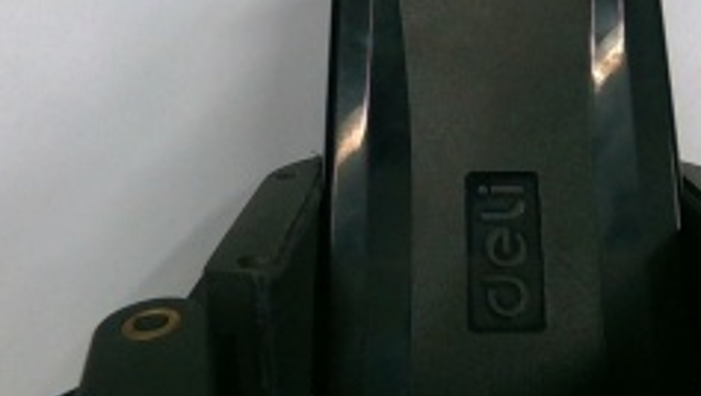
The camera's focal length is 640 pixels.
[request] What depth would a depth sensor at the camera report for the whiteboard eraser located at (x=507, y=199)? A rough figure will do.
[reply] Approx. 8 cm
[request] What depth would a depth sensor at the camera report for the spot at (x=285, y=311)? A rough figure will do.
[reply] Approx. 7 cm
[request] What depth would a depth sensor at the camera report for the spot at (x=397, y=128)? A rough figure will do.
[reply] Approx. 8 cm
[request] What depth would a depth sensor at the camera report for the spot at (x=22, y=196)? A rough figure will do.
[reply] Approx. 13 cm
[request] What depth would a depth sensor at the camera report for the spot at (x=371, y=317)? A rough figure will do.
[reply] Approx. 8 cm
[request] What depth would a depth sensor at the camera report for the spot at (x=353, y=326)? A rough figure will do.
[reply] Approx. 8 cm
